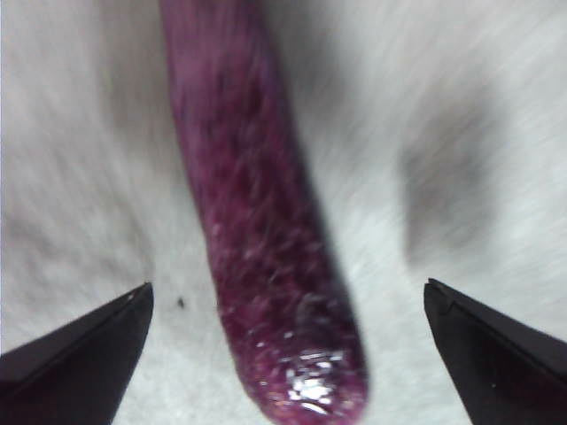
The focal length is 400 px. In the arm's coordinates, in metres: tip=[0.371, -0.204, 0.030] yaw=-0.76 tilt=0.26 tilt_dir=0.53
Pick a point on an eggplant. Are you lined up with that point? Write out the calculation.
Eggplant: pixel (256, 230)
Going straight down, the gripper lands at: (289, 294)
Offset right in the picture ≈ -0.009 m
Offset up in the picture ≈ 0.026 m
Picture right, in the arm's axes = (cos(yaw), sin(yaw)) = (cos(-0.76), sin(-0.76)) = (0.725, -0.689)
Picture up, in the arm's axes = (-sin(yaw), cos(yaw)) = (0.689, 0.725)
Move = offset right × picture right + offset up × picture up = -0.009 × (0.725, -0.689) + 0.026 × (0.689, 0.725) = (0.011, 0.025) m
Goal = tip + move = (0.371, -0.204) + (0.011, 0.025) = (0.382, -0.179) m
Distance to move = √(0.011² + 0.025²) = 0.027 m
Lined up (within 0.02 m)? 0.027 ≥ 0.02, so no
